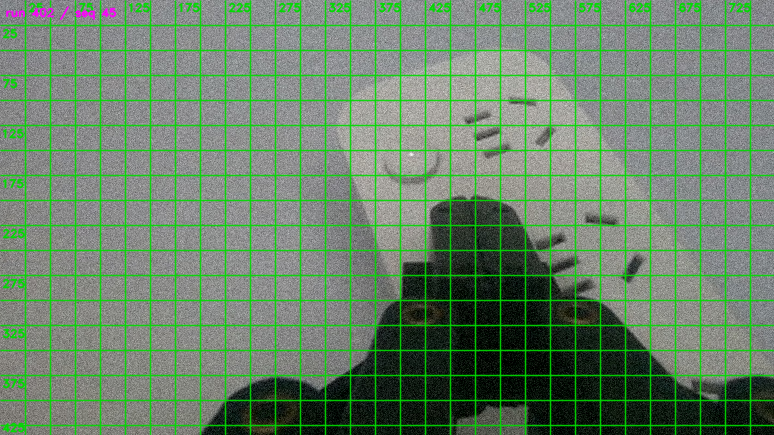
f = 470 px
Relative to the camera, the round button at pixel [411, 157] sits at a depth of 13.1 cm.
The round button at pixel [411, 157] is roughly 1.5 cm across.
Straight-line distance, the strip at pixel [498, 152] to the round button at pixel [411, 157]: 2.5 cm.
